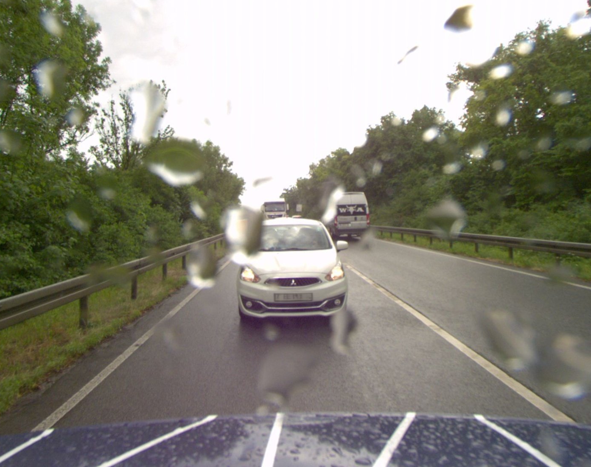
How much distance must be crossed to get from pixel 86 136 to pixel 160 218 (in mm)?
6266

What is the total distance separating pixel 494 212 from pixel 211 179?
25.9 meters

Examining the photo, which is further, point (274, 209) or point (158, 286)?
point (274, 209)

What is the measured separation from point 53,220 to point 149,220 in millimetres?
5016

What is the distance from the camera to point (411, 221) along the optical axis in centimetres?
2526

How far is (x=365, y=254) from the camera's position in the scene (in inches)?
623

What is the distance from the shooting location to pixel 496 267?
1115 cm

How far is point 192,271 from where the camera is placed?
11404 mm

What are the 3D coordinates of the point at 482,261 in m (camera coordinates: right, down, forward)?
(5.92, 0.89, 12.63)

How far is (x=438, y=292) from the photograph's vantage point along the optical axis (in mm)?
8156

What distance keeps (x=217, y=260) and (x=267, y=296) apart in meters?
8.84

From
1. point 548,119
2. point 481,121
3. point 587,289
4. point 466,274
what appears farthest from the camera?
point 481,121

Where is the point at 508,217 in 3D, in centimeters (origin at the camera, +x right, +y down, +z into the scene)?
(853, -68, 1588)

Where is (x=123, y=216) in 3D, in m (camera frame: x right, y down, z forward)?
(-5.82, -0.57, 12.78)

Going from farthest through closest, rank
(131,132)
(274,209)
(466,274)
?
(274,209) → (131,132) → (466,274)

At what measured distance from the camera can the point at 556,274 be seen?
977cm

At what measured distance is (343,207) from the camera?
807 inches

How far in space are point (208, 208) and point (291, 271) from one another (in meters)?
24.0

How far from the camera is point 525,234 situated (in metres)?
15.1

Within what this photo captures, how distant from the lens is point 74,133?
55.8 feet

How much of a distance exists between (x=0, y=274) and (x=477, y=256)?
13.4m

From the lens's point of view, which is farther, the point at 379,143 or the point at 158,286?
the point at 379,143

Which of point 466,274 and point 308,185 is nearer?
point 466,274
